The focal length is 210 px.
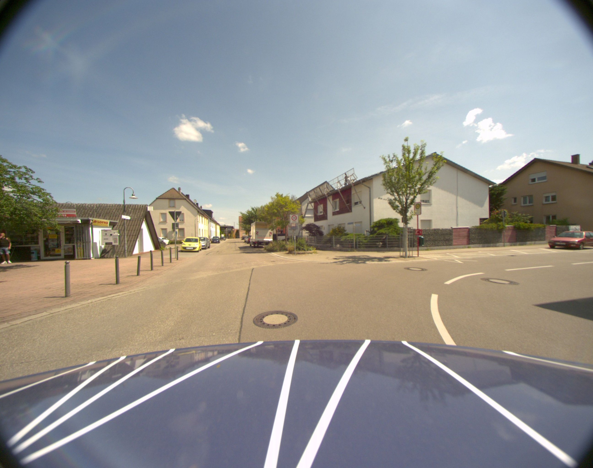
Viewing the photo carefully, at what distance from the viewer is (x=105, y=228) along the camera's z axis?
1488 cm

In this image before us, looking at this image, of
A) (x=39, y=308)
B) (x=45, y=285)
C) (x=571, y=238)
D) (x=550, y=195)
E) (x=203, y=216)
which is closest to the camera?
(x=39, y=308)

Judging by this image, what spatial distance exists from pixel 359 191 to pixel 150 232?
782 inches

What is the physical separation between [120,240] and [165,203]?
1195 inches

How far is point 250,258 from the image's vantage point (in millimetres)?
14313

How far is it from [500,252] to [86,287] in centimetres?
2337

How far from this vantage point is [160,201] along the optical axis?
40.2 meters

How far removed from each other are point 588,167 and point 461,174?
2019cm

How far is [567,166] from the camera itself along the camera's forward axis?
2431 cm

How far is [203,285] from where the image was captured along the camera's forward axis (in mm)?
6748

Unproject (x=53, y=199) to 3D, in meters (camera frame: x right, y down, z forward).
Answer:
(-12.36, -1.85, 10.54)

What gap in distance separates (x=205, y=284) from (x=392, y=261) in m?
9.55

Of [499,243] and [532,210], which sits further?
[532,210]

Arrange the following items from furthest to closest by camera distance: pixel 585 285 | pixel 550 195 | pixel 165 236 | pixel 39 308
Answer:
pixel 165 236, pixel 550 195, pixel 585 285, pixel 39 308

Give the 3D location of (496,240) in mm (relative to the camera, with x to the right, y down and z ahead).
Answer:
(17489, 339, 18283)

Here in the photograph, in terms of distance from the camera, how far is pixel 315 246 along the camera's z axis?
62.3ft

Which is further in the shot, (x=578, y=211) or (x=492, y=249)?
(x=578, y=211)

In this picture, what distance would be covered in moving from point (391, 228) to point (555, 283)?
10.0m

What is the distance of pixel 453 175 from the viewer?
20.4m

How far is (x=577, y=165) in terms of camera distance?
27.7m

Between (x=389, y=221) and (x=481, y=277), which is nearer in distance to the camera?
(x=481, y=277)

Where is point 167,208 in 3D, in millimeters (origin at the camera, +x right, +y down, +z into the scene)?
(-25321, -5369, 40557)

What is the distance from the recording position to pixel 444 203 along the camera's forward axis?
2017 cm
